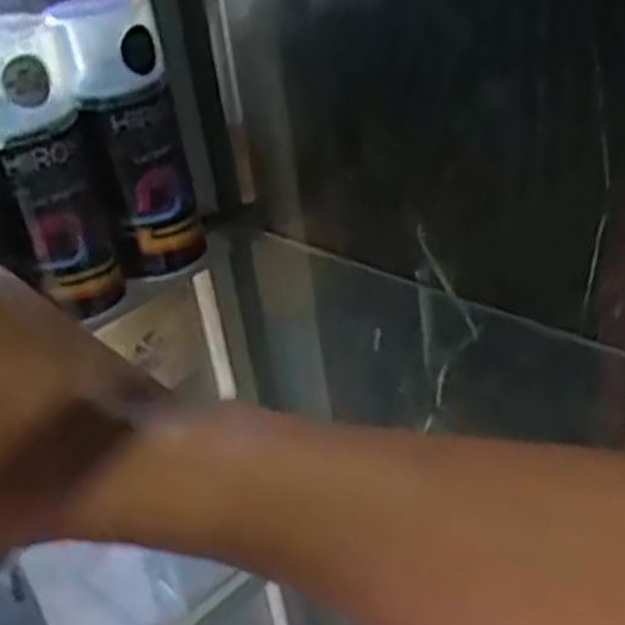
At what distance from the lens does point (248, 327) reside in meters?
0.744

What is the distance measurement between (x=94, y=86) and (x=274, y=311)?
313 millimetres

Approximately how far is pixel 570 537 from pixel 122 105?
1.384 ft

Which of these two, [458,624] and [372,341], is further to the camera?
[372,341]

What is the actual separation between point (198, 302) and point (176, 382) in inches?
2.75

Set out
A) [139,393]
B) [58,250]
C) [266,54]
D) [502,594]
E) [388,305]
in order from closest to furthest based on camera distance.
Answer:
[502,594], [139,393], [58,250], [266,54], [388,305]

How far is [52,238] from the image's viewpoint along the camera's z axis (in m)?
0.556

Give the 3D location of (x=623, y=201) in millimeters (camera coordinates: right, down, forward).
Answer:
(406, -145, 1198)

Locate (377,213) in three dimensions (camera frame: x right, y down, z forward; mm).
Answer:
(56, -84, 792)

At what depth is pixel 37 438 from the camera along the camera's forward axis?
242mm

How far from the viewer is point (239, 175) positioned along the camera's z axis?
709 mm

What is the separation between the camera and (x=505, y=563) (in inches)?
9.02

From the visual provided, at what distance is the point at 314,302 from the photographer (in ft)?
2.658

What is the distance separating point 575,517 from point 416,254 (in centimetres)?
58.0

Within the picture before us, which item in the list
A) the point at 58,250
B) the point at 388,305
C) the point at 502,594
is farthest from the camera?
the point at 388,305

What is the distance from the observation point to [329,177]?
78.2 cm

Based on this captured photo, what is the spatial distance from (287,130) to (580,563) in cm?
57.6

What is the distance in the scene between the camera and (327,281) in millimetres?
790

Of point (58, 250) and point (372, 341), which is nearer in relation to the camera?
point (58, 250)

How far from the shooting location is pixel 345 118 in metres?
0.751

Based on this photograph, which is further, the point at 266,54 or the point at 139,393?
the point at 266,54

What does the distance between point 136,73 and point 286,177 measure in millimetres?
227

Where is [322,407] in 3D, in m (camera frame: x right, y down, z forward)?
(0.009, 0.091, 0.877)
